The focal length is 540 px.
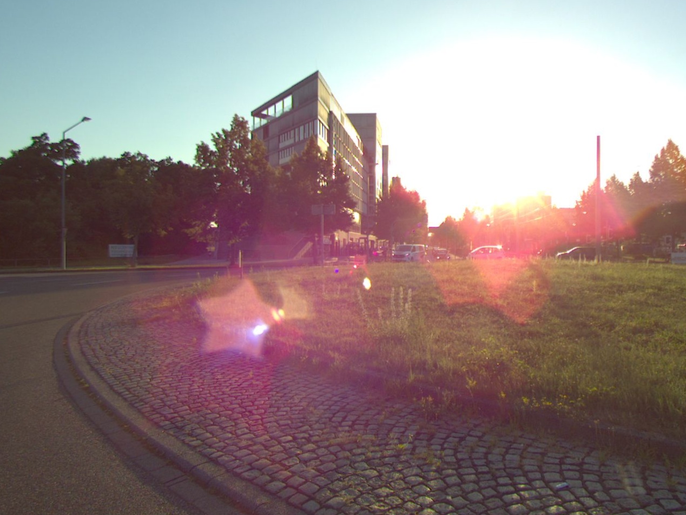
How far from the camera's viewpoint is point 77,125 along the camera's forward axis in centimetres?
3881

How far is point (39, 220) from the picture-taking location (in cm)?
5439

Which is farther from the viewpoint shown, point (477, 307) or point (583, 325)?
point (477, 307)

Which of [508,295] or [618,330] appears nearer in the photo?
[618,330]

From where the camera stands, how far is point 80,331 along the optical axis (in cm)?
938

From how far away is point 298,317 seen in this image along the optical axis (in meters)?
9.03

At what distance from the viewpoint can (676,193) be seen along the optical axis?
6209 centimetres

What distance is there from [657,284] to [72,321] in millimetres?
12959

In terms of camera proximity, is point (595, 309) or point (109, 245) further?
point (109, 245)

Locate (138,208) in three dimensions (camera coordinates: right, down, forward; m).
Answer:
(-16.01, -3.83, 44.00)

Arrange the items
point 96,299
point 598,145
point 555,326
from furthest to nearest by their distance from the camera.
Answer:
point 598,145
point 96,299
point 555,326

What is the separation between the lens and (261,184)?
153 feet

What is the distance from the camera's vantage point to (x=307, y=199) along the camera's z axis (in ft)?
174

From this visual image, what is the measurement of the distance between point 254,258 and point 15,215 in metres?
29.2

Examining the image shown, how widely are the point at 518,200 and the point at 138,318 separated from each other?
5078 cm

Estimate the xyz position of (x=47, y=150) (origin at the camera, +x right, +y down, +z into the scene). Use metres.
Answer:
(-39.08, -13.96, 75.06)

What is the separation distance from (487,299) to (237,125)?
43.7 m

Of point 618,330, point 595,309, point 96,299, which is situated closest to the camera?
point 618,330

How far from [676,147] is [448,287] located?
6660 cm

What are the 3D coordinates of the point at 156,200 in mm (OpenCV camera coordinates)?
(-14580, -4417, 43836)

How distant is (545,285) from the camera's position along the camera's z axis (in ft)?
42.4

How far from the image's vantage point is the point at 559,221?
7668 centimetres

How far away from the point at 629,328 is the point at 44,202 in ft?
197
